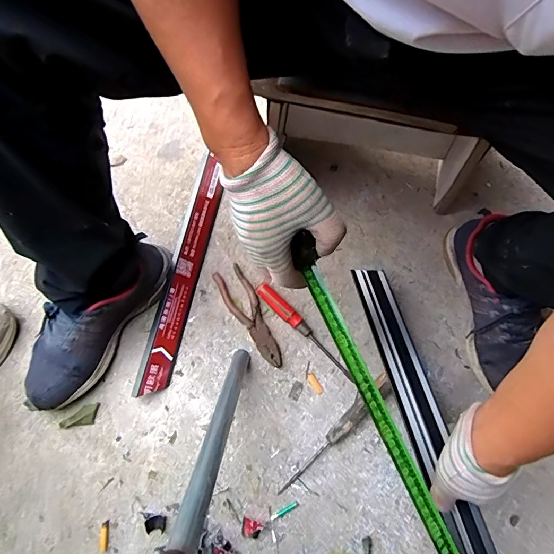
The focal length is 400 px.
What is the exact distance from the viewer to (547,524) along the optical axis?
53.2 cm

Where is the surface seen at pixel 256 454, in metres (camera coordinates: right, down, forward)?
(-0.030, 0.255, 0.569)

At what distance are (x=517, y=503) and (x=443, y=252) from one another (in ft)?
1.216

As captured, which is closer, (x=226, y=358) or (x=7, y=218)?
(x=7, y=218)

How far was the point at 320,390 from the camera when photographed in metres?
0.593

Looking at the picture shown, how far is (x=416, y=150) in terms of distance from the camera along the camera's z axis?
68.3 cm

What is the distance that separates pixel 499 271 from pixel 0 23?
56.8 centimetres

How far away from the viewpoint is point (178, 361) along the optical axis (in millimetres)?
610

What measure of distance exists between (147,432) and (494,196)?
2.253 feet

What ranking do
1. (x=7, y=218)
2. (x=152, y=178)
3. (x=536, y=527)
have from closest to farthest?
(x=7, y=218) < (x=536, y=527) < (x=152, y=178)

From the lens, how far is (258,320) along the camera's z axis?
61.4 cm

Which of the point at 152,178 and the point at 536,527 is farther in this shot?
the point at 152,178

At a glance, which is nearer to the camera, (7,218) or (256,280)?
(7,218)

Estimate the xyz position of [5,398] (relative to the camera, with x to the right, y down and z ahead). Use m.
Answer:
(-0.413, 0.185, 0.601)

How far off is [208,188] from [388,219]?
0.312 meters

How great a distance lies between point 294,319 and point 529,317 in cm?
32.4

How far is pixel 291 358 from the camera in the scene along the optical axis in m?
0.607

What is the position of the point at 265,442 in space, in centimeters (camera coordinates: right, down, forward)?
(-1.7, 23.9, 57.3)

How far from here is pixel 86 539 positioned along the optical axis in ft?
1.777

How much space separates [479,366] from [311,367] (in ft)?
0.796

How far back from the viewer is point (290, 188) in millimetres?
336

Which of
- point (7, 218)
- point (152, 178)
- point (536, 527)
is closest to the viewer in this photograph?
point (7, 218)

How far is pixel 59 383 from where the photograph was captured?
555 millimetres
